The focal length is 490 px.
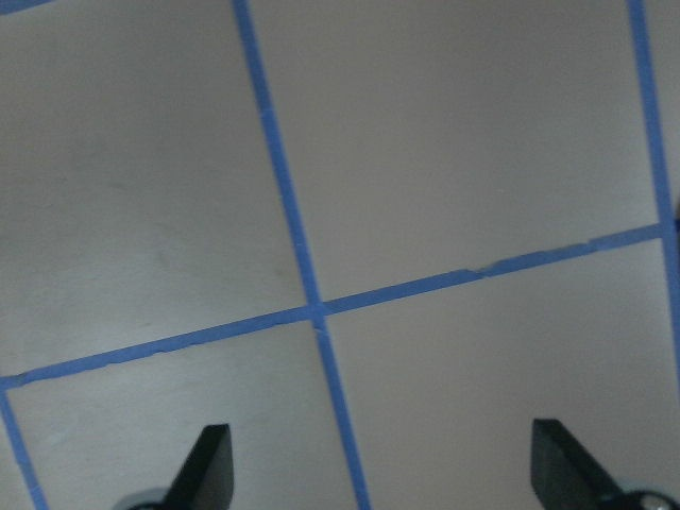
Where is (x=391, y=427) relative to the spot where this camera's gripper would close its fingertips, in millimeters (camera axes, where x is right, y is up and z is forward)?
(24, -66, 195)

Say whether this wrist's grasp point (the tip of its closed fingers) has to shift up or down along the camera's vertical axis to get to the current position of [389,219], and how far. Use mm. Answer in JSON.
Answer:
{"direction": "up", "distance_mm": 81}

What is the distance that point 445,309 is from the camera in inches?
13.38

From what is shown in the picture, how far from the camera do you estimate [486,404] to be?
0.351 meters

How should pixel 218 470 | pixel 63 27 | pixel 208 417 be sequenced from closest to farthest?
pixel 218 470, pixel 63 27, pixel 208 417

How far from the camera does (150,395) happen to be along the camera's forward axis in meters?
0.354

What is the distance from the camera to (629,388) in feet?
1.141

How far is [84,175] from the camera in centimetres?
32.8

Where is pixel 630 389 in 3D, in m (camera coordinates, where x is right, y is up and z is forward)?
(0.204, -0.095, 0.348)

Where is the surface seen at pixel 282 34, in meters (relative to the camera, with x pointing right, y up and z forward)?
(-0.038, 0.138, 0.310)

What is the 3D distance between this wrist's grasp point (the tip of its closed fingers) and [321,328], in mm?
185

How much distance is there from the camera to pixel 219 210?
12.99 inches

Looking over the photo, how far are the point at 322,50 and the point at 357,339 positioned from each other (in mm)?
192

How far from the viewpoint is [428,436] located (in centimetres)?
35.6

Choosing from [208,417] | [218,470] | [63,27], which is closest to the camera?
[218,470]

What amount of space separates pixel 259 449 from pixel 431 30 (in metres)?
0.310

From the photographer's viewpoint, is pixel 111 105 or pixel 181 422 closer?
pixel 111 105

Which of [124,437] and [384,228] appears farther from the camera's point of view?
[124,437]

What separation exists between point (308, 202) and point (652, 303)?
9.63 inches

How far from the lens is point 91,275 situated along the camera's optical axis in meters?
0.340

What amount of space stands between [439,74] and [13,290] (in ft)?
1.061

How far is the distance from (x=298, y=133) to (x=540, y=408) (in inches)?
10.04

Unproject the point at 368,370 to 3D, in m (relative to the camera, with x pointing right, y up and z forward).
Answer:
(0.018, -0.081, 0.348)

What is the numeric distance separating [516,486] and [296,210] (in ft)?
0.842

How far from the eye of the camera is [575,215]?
1.075 ft

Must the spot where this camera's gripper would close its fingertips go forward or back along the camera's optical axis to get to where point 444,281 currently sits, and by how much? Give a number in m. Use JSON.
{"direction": "forward", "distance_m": 0.176}
